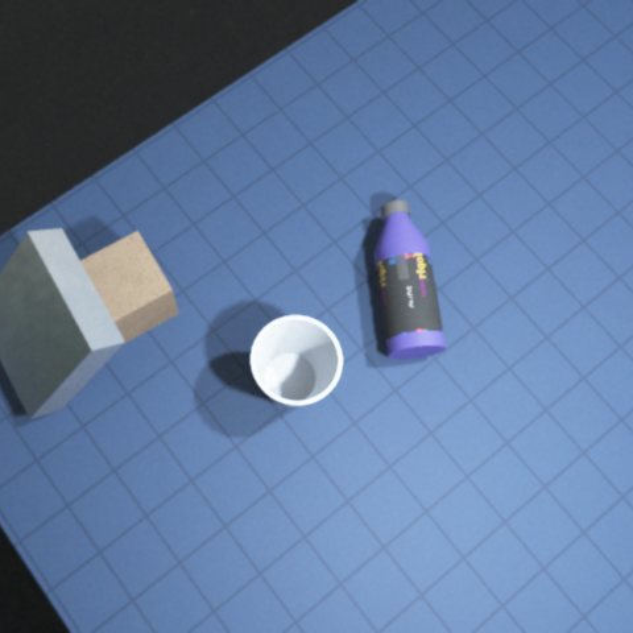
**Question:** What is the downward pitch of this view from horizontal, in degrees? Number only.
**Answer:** 73

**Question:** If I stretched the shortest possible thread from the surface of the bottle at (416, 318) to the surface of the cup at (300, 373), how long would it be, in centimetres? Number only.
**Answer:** 6.7

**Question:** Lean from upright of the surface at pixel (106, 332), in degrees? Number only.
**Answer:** 48

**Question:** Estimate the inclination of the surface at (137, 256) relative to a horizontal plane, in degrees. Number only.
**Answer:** 0

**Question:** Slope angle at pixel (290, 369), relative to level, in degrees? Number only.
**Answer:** 0

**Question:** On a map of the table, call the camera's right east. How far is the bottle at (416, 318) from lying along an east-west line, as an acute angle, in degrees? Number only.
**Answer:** 84

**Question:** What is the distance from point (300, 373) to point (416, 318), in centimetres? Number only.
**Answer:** 13.3

